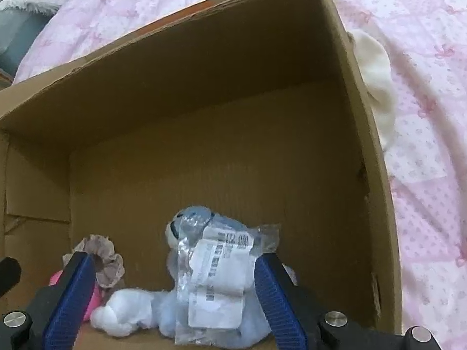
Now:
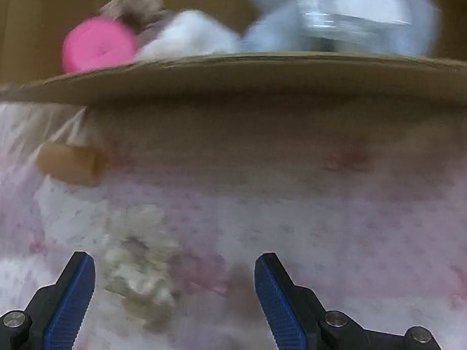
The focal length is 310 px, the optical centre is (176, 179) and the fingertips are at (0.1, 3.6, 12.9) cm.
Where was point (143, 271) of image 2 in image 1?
out of view
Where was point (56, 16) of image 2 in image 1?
[41, 252]
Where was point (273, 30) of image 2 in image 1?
[169, 310]
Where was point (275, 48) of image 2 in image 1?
[168, 328]
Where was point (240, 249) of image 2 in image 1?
out of view
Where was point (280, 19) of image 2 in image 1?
[174, 301]
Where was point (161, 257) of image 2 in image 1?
out of view
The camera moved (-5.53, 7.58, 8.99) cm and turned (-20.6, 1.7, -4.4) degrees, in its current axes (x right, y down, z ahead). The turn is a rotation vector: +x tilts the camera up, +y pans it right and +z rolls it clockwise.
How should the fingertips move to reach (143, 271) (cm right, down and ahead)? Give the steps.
In image 1: out of view, so can't triangulate
Depth ≈ 13.6 cm
Right of the camera ≈ -1.5 cm
Down from the camera ≈ 4.2 cm
Offset = (right, down, depth) - fingertips = (-1.5, 4.2, 13.6) - (0.1, 3.6, 12.9) = (-1.6, 0.6, 0.7) cm
Would closing now pinch that exact spot? maybe
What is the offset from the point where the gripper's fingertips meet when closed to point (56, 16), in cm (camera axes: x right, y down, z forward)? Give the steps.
In image 1: (41, 252)
Lens distortion: too large to triangulate
Depth ≈ 18.7 cm
Right of the camera ≈ -8.5 cm
Down from the camera ≈ -11.7 cm
Offset = (right, down, depth) - fingertips = (-8.5, -11.7, 18.7) - (0.1, 3.6, 12.9) = (-8.6, -15.3, 5.8) cm
Would closing now pinch that exact spot? no
